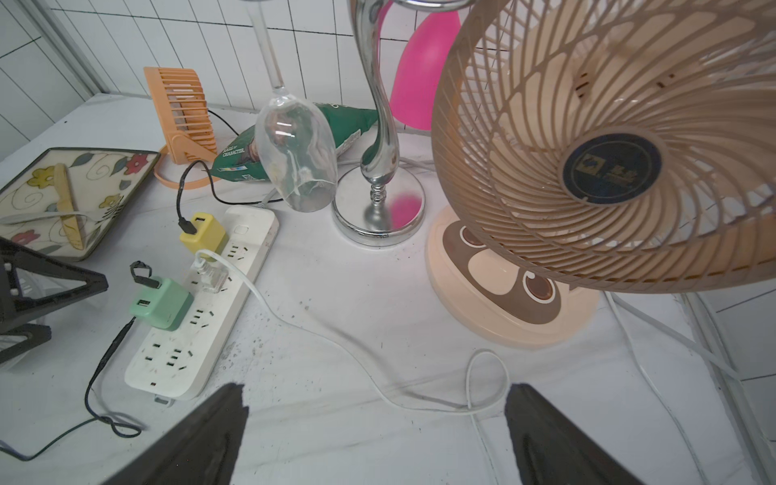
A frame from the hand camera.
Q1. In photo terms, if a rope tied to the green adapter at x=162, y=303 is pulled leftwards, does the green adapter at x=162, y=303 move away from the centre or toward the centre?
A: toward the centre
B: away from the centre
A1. B

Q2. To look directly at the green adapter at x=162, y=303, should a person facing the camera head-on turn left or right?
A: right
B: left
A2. A

